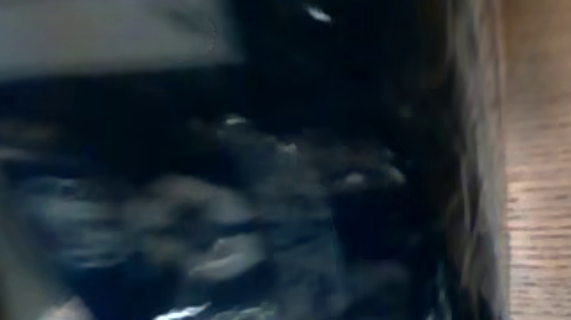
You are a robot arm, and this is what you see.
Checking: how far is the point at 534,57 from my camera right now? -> 10.4 cm
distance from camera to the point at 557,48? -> 10.1 cm
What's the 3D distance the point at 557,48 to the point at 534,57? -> 0.5 cm
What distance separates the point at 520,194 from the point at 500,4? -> 4.2 cm
